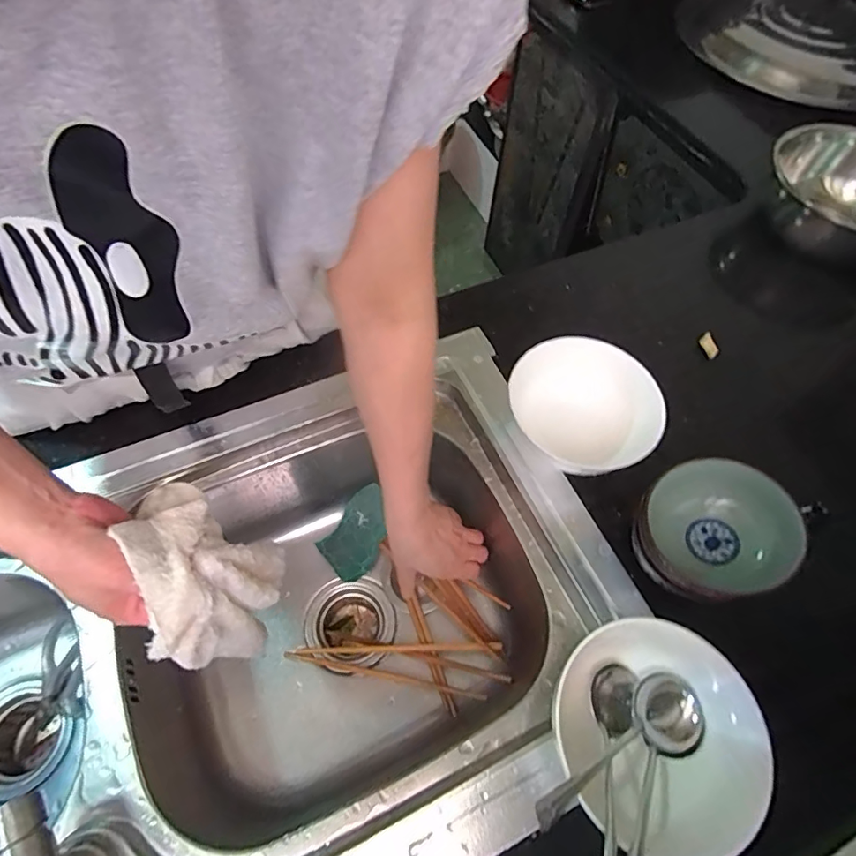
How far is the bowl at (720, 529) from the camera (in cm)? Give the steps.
Edge pixels: (632, 530), (808, 530)
True size ≈ 14.6 cm
Size in the image = 808 - 632 = 176 px
Focal length ≈ 510 px
Distance from the camera = focal length * true size / size in the image = 510 * 14.6 / 176 = 42.3 cm
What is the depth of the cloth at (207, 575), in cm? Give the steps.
Edge pixels: (189, 483), (189, 670)
True size ≈ 15.6 cm
Size in the image = 670 - 483 = 187 px
Distance from the camera = focal length * true size / size in the image = 510 * 15.6 / 187 = 42.5 cm
